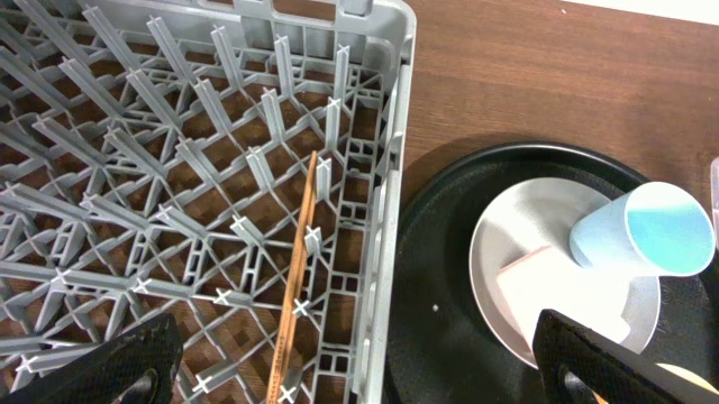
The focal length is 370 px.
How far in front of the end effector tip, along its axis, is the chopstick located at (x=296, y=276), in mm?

About 182 millimeters.

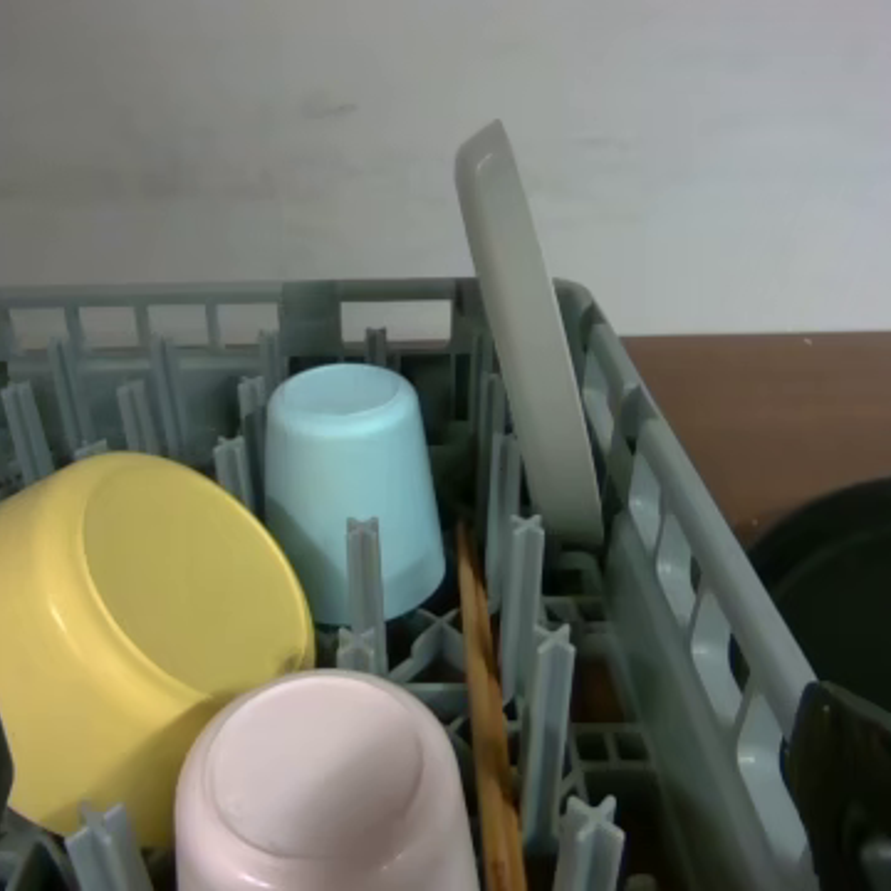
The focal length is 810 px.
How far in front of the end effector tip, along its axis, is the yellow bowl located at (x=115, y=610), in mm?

About 93 millimeters.

